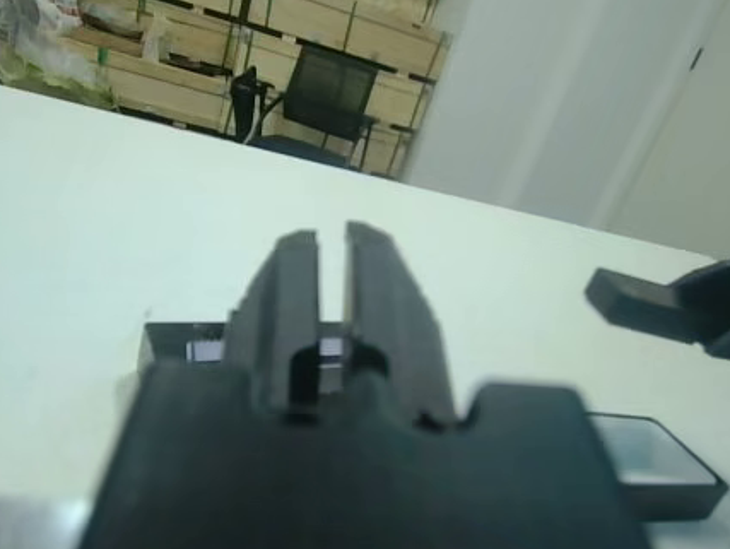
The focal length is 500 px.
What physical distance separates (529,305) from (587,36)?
288.7 centimetres

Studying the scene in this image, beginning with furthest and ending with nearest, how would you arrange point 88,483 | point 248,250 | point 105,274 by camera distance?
point 248,250 → point 105,274 → point 88,483

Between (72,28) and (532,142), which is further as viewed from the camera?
(532,142)

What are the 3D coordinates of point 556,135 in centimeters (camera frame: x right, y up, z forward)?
(109.7, 79.7, 298.6)

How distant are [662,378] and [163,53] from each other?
2.968 m

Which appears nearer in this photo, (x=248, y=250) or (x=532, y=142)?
(x=248, y=250)

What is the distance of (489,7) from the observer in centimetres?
271.0

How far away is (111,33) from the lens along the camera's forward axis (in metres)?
2.401

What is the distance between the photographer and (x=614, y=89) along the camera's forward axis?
114.39 inches

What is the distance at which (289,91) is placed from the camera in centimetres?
258.7

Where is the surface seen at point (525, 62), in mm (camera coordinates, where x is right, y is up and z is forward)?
(872, 1157, 2823)

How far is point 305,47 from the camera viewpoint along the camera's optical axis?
2537 millimetres

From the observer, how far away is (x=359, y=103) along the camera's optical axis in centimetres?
261.9

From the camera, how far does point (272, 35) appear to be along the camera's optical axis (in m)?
2.806

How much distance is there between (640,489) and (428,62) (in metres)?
3.049

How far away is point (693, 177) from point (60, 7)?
10.813 feet

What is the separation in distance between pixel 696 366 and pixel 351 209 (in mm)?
338

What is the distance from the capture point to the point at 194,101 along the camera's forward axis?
8.435 ft

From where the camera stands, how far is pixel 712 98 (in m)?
2.597

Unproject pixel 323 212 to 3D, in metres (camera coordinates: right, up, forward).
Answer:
(-0.041, 0.062, 0.502)

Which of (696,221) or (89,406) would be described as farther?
(696,221)

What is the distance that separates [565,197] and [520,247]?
2.762 m

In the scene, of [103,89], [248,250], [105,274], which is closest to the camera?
[105,274]
